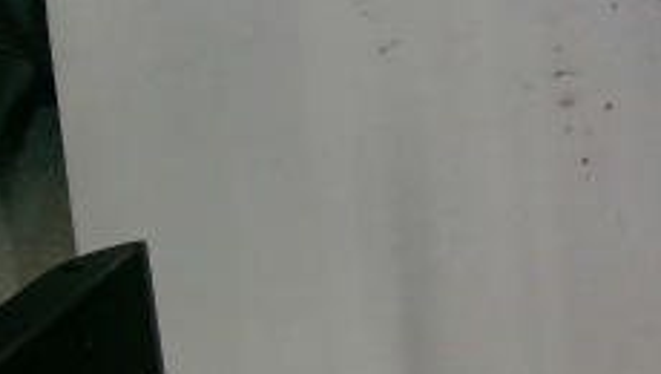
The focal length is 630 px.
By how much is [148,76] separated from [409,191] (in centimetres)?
10.5

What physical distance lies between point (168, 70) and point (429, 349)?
0.139 m

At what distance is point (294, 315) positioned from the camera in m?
0.227

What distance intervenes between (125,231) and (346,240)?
81mm

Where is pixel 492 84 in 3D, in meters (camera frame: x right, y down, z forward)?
(0.059, -0.037, 0.224)

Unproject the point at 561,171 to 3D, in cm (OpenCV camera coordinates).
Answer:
(8.4, -0.6, 21.9)

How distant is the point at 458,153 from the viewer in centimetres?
22.4

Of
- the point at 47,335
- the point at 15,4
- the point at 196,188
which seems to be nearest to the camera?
the point at 47,335

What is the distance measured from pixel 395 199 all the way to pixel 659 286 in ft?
0.330

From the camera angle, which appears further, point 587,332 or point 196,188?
point 196,188

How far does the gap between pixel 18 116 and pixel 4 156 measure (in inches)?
1.11

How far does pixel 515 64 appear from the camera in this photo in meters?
0.224

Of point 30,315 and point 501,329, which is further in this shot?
point 501,329

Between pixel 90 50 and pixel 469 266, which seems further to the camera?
pixel 90 50

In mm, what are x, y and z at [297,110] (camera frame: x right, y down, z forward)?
(-11, -27, 233)

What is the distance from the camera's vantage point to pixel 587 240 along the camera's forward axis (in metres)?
0.216

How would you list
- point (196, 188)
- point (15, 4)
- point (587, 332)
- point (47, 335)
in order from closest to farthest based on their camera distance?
point (47, 335) < point (587, 332) < point (196, 188) < point (15, 4)

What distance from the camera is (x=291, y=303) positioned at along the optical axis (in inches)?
8.95

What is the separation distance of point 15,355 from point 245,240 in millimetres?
164

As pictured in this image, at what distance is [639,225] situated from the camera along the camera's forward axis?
21.4 centimetres

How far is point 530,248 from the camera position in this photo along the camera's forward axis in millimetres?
218

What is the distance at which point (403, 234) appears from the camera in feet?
0.736

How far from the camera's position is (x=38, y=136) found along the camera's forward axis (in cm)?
38.5
